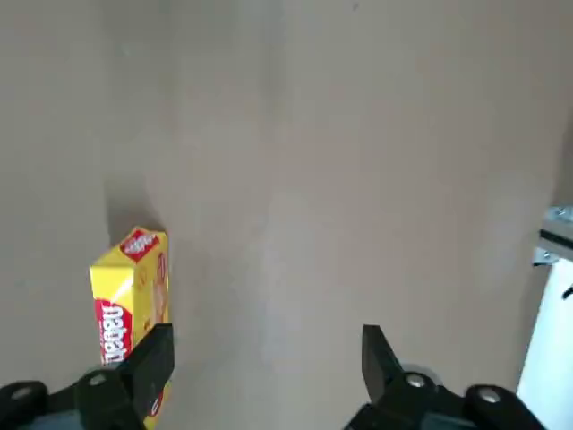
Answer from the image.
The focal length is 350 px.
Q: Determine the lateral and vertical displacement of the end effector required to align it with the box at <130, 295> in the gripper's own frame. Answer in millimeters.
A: 126 millimeters left and 29 millimeters down
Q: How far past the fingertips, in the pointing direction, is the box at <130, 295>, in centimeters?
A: 12.9 centimeters
